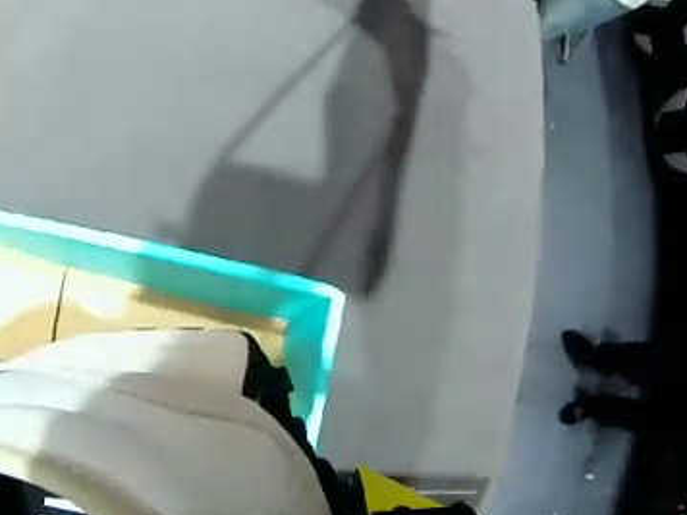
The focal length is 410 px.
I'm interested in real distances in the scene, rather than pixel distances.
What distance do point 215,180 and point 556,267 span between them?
4.899 feet

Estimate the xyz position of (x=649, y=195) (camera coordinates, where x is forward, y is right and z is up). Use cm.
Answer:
(181.6, 170.6, 42.3)

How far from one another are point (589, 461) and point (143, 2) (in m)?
2.12

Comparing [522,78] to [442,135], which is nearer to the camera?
[442,135]

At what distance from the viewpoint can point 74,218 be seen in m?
0.32

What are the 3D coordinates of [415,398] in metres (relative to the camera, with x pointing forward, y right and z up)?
(0.397, 0.075, -0.143)

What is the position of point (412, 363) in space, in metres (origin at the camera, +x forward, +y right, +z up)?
(0.401, 0.070, -0.106)

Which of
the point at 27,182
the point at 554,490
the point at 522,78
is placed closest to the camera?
the point at 27,182

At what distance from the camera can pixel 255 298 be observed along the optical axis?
0.28 metres

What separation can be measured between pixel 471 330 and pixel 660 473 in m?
1.98

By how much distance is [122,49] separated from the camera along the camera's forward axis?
0.36 m

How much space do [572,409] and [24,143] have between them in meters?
1.86

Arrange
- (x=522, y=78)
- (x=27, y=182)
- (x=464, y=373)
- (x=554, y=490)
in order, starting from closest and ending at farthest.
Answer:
(x=27, y=182) < (x=464, y=373) < (x=522, y=78) < (x=554, y=490)

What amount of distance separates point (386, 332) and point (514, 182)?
25.6 centimetres

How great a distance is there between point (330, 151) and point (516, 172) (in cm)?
24.2

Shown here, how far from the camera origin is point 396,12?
466mm

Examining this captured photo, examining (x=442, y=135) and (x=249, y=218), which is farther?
(x=442, y=135)

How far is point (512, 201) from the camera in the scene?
472 millimetres

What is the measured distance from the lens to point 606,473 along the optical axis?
1.48 metres

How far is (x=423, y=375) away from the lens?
1.322 ft

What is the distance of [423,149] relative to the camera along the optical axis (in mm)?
442

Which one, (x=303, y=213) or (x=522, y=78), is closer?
(x=303, y=213)

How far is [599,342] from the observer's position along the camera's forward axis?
1.53m
